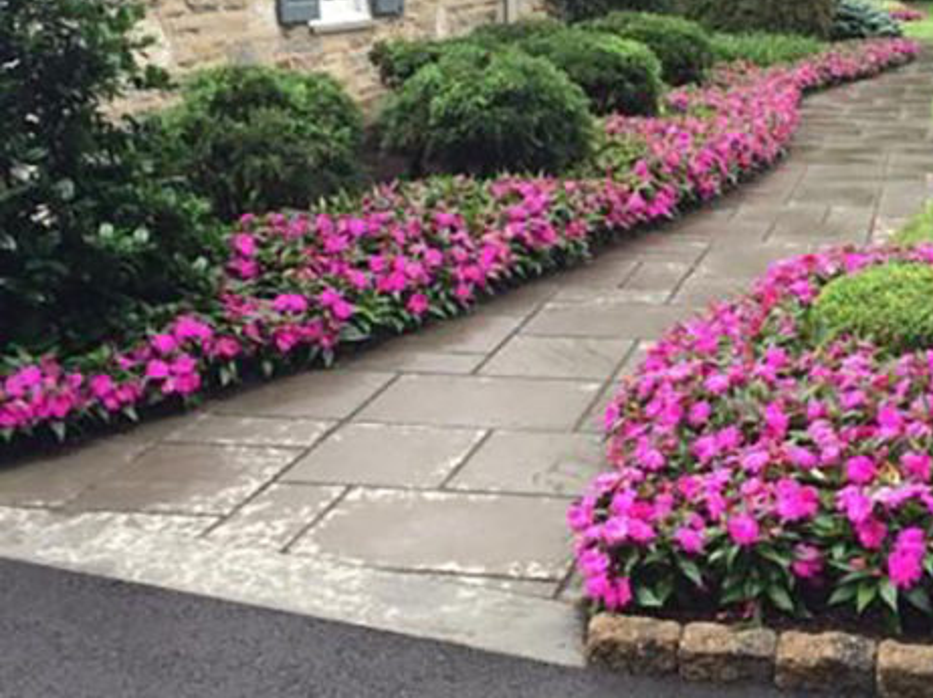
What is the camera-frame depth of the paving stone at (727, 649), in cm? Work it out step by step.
Edges: (678, 649), (774, 658)
Actual size across the view ≈ 20.6 cm
Apparent size = √((774 − 678)² + (658 − 649)²) = 96 px
Focal length ≈ 1300 px
Distance from the camera = focal length × actual size / apparent size = 1300 × 20.6 / 96 = 279.0 cm
